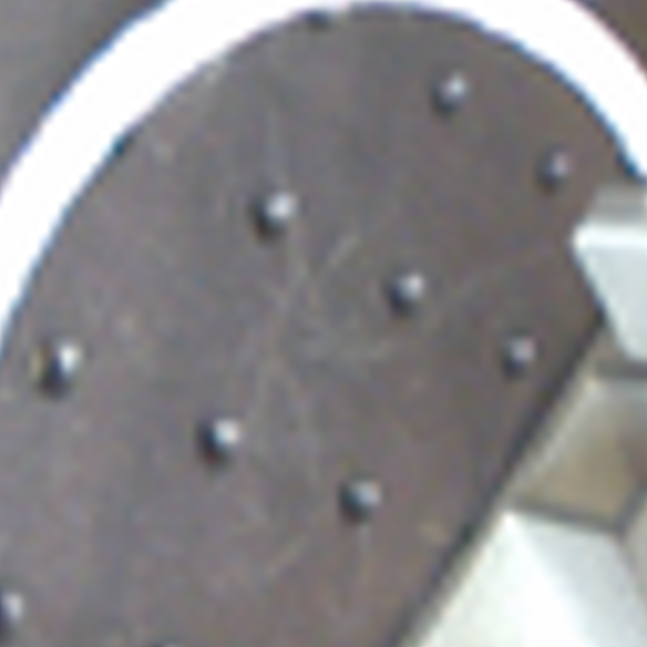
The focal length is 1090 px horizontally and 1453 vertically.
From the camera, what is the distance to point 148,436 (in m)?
0.14

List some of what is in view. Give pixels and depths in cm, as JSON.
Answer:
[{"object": "clip", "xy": [580, 611], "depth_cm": 17.5}]

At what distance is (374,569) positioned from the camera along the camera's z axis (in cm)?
16.3

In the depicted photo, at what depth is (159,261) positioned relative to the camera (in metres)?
0.14

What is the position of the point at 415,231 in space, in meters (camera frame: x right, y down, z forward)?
(0.014, -0.011, 0.165)

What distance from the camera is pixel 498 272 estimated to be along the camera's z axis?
0.17 m

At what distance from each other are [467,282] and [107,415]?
6.1cm

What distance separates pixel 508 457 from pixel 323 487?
36mm

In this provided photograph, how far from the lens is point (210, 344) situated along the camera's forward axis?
0.483 ft

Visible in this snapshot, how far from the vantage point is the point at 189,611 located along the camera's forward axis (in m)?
0.15

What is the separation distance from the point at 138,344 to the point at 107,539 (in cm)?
1.9

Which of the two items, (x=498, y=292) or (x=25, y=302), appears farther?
(x=498, y=292)

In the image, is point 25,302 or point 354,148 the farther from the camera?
point 354,148

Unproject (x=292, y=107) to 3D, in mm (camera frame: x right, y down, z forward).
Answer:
(-4, -23, 153)

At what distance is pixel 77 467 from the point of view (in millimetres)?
137

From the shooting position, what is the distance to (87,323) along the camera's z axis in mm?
138

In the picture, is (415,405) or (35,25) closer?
(35,25)

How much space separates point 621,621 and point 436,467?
0.115ft
